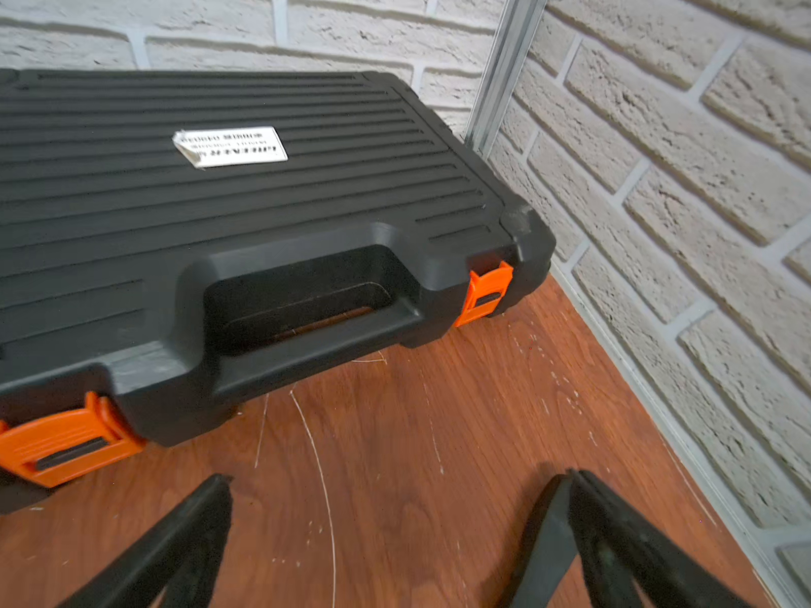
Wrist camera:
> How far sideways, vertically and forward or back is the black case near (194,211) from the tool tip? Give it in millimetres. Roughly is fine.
Measured from the fingertips in the gripper frame, the black case lies 107 mm to the left, 47 mm up and 111 mm forward.
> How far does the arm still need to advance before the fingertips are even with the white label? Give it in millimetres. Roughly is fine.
Moving straight along its axis, the tool tip reaches the level of the white label after 165 mm.
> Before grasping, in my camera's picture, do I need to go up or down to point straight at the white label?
Aiming the end effector at the white label requires, in the camera image, a move up.
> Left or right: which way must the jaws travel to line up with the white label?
From the hand's current position, the white label is to the left.
